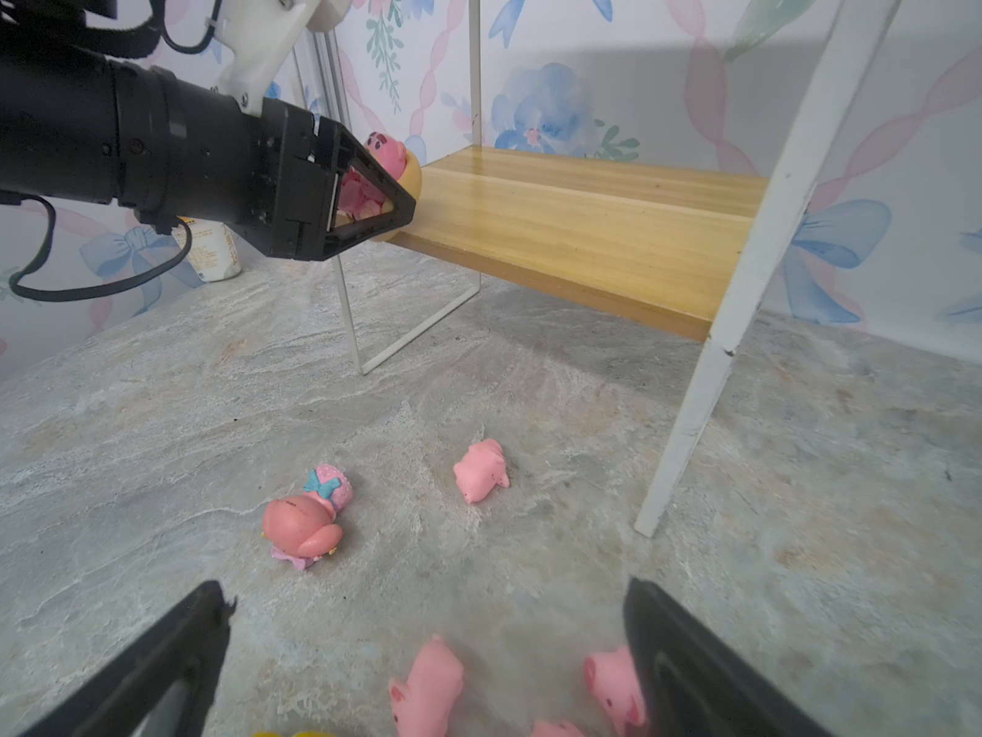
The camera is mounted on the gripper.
Toward the toy at [480, 471]: does the small pink pig at [423, 699] go closer to the camera or farther from the camera?
Answer:
farther
Is the gripper to the left or right of the toy at [480, 471] in the image?
Answer:
left
For reaching the small pink pig at [423, 699], does the toy at [480, 471] go up or down in the picture?
Answer:
down
